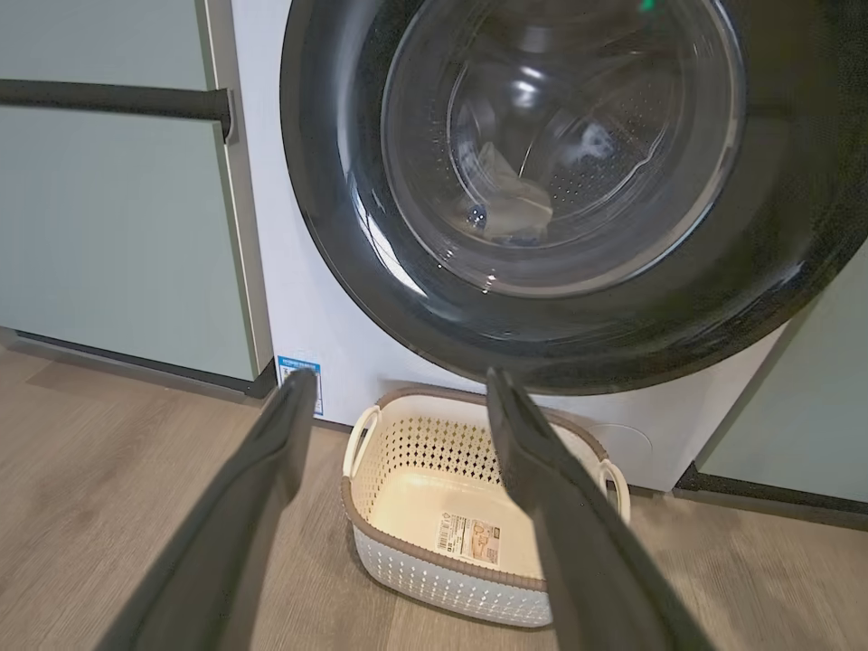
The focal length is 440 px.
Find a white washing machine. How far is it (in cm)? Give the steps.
Pixel: (623, 290)
Edge pixels: (260, 245), (858, 245)
Apparent size = 858 - 260 = 598 px
Actual size ~ 58.7 cm
Depth = focal length * actual size / apparent size = 440 * 58.7 / 598 = 43.2 cm
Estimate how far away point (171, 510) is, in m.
0.628
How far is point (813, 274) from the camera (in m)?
0.362
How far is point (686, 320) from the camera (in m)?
0.422
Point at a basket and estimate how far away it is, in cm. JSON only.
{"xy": [446, 539], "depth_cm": 58.1}
